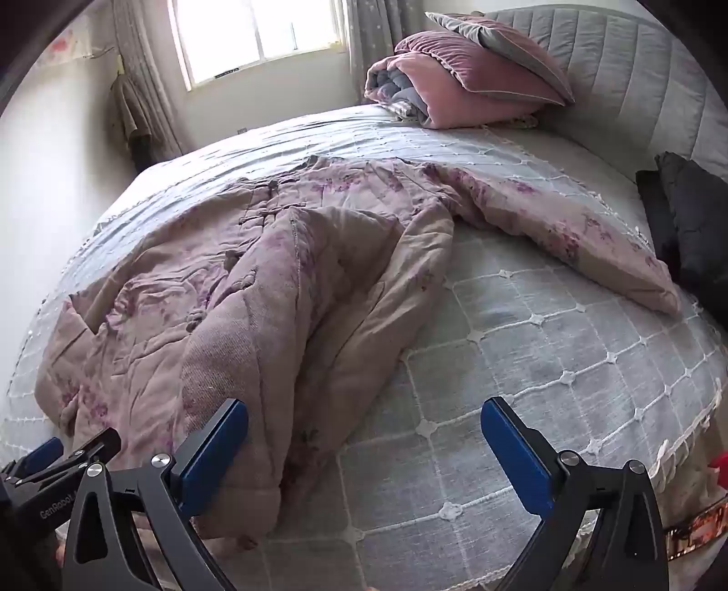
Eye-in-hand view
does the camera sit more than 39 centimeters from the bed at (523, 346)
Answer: No.
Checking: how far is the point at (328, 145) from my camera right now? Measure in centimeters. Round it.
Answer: 71 centimeters.
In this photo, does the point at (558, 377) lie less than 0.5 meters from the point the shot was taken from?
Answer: Yes.
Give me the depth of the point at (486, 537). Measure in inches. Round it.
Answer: 6 inches.
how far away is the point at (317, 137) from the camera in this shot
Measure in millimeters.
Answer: 803 millimeters.
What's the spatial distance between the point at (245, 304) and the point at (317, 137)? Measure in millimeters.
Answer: 901 millimeters.
